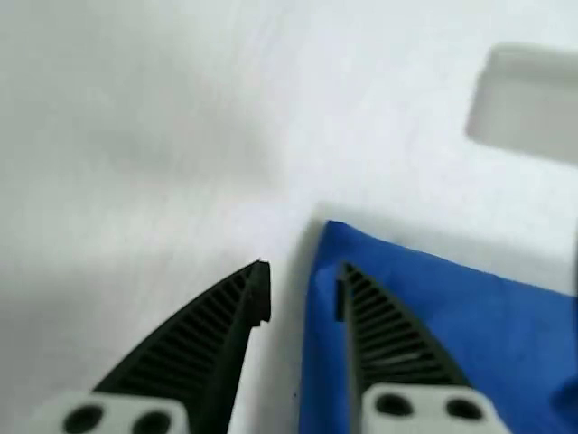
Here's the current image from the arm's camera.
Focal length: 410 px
**Question:** For this image, is the camera closer to pixel 365,400 or not, when compared with pixel 3,154?
A) No
B) Yes
**Answer:** B) Yes

**Question:** Out of pixel 288,382 and pixel 140,52, which one is the farther away?
A) pixel 288,382
B) pixel 140,52
**Answer:** A) pixel 288,382

**Question:** Say the depth of pixel 416,46.
A) 26.8 centimeters
B) 9.1 centimeters
C) 46.0 centimeters
D) 15.6 centimeters
**Answer:** D) 15.6 centimeters

